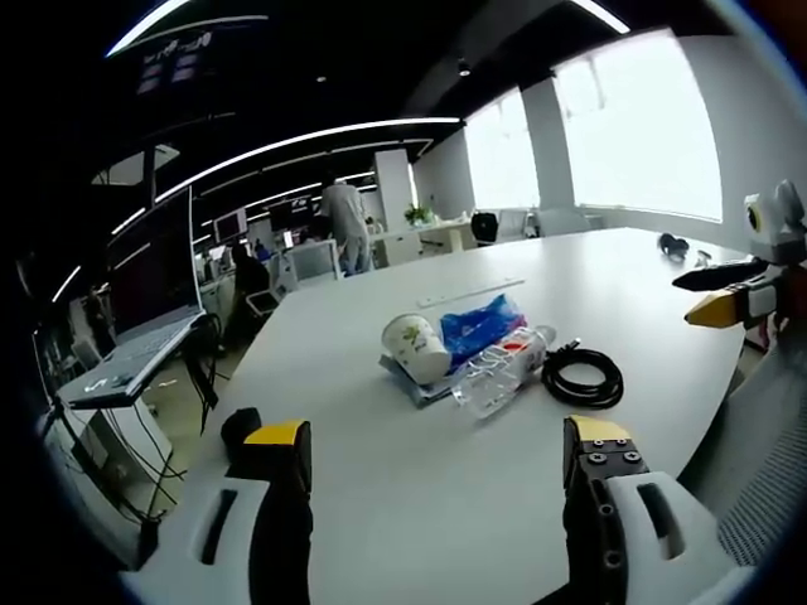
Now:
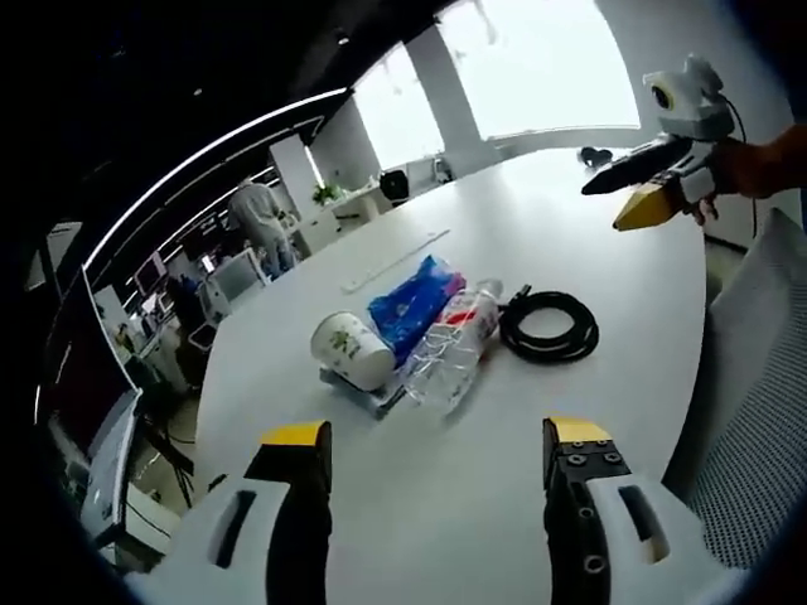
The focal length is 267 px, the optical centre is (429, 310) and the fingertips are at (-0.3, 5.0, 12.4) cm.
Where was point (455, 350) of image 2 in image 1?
[502, 372]
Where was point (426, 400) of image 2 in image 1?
[465, 404]
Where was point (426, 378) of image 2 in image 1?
[471, 387]
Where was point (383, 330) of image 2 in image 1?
[447, 342]
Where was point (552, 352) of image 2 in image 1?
[581, 398]
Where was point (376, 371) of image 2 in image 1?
[431, 369]
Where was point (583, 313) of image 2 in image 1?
[615, 374]
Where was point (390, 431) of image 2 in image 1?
[428, 421]
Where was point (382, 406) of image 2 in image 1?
[426, 398]
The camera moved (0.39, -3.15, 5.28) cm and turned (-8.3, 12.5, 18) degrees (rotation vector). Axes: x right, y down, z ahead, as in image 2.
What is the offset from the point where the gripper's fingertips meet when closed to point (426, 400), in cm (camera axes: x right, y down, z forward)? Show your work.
Same point in image 1: (465, 404)
Lens distortion: small
Corrected for the turn = (465, 404) rotated by (8.3, -12.5, -18) degrees = (427, 356)
Shift in y = 356 - 400 = -44 px
Pixels from centre = 356 - 310 = 46 px
Depth = (focal length * move down - pixels from centre * move ahead) / shift = (267 * (-3.15) - 46 * 5.28) / (-44) = (-841.05 - 242.88) / (-44) = -1083.93 / (-44) = 24.6 cm
Right of the camera ≈ -0.2 cm
Down from the camera ≈ 8.5 cm
Offset = (right, down, depth) - fingertips = (-0.2, 8.5, 24.6) - (-0.3, 5.0, 12.4) = (0.1, 3.5, 12.2) cm
Between the fingers? no
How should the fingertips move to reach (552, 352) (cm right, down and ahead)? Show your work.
Same point in image 1: (581, 398)
Lens distortion: too large to triangulate
Depth by eye ≈ 23.9 cm
Right of the camera ≈ 12.1 cm
Down from the camera ≈ 4.1 cm
Offset = (right, down, depth) - fingertips = (12.1, 4.1, 23.9) - (-0.3, 5.0, 12.4) = (12.4, -0.9, 11.5) cm
Between the fingers? no
